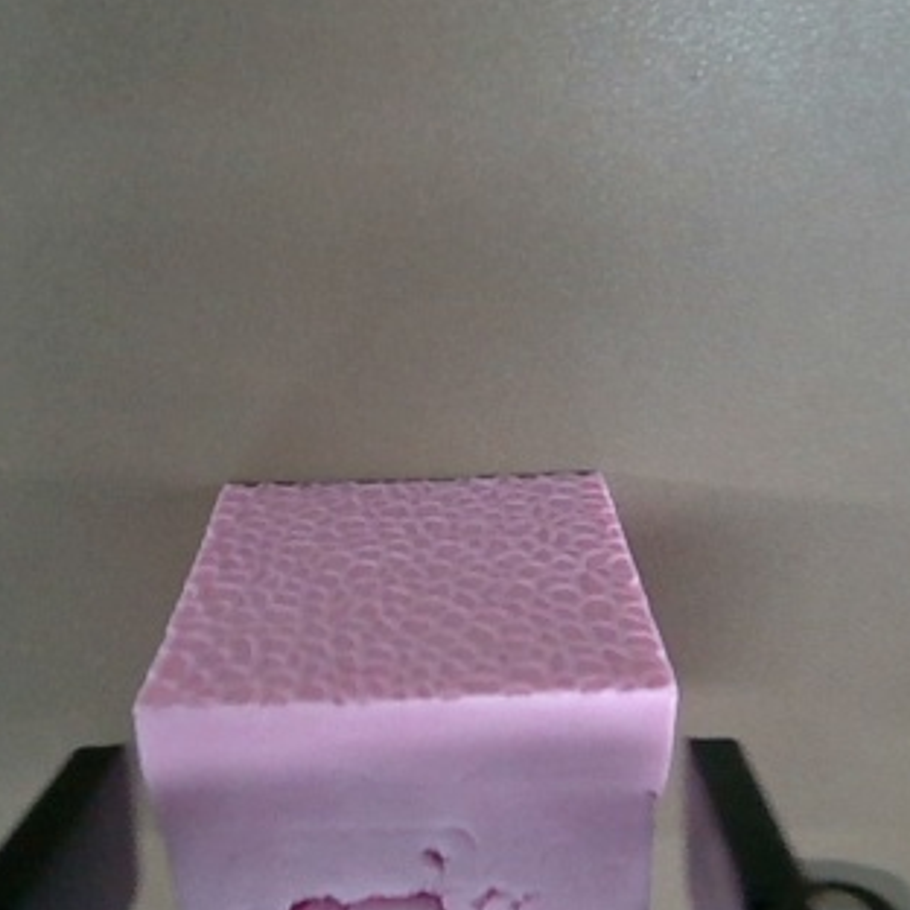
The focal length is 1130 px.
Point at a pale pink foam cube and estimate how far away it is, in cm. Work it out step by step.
Location: (406, 704)
Endpoints: (144, 767), (666, 767)
Apparent size = 666 − 144 = 522 px
Real size ≈ 5.7 cm
Distance from the camera = focal length × real size / apparent size = 1130 × 5.7 / 522 = 12.3 cm
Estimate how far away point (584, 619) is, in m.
0.134
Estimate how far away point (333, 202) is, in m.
0.163
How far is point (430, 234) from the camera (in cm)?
16.6
